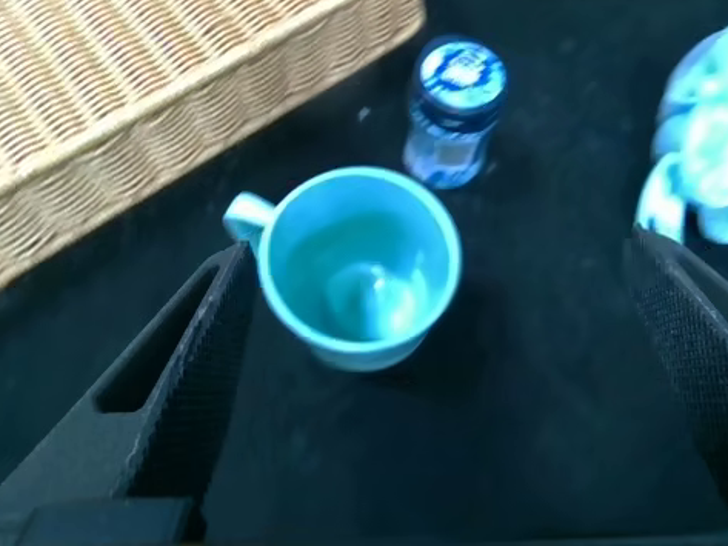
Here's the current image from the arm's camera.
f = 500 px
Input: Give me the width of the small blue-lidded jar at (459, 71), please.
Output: Looks like 4.6 cm.
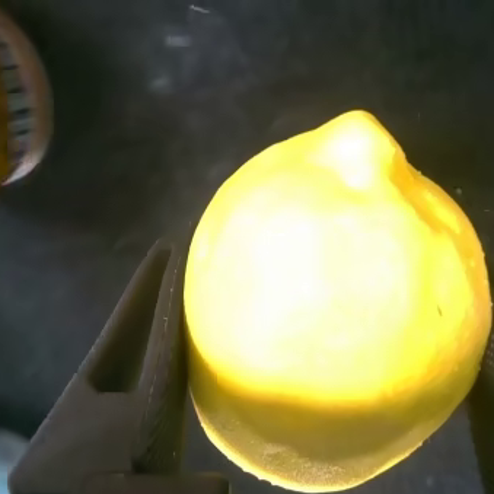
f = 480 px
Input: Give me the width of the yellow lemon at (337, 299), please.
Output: Looks like 7.3 cm.
